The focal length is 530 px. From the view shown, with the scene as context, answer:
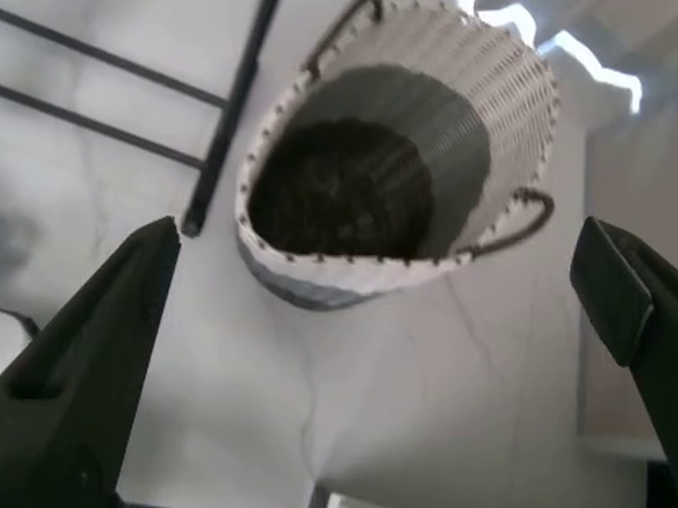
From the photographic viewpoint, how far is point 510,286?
1166 mm

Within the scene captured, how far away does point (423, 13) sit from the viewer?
2.306ft

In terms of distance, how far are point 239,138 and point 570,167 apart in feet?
2.711

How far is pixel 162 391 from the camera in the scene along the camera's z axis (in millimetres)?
889

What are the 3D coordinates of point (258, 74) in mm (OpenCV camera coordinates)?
(-169, -378, 1097)

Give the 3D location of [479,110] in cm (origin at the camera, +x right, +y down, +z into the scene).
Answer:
(23.3, -24.2, 87.8)

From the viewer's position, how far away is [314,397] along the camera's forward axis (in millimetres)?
967

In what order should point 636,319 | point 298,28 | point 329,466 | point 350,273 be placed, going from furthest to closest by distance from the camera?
point 298,28
point 329,466
point 350,273
point 636,319

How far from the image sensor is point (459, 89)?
33.96 inches

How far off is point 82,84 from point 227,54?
0.289 m

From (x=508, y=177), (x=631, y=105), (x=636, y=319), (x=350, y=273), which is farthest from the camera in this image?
(x=631, y=105)

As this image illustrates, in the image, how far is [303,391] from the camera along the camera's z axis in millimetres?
963

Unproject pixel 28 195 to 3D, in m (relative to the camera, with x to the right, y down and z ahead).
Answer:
(-0.533, -0.102, 0.895)

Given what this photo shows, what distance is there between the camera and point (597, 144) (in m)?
1.379

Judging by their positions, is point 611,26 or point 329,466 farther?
point 611,26

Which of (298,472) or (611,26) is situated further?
(611,26)

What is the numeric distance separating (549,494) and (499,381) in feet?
0.833

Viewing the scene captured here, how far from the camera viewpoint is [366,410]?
99.3 cm

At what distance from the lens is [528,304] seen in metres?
1.171

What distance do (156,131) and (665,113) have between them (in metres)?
1.154

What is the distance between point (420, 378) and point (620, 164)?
2.458 ft

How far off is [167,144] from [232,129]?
0.414 ft

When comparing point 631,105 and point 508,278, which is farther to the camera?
point 631,105
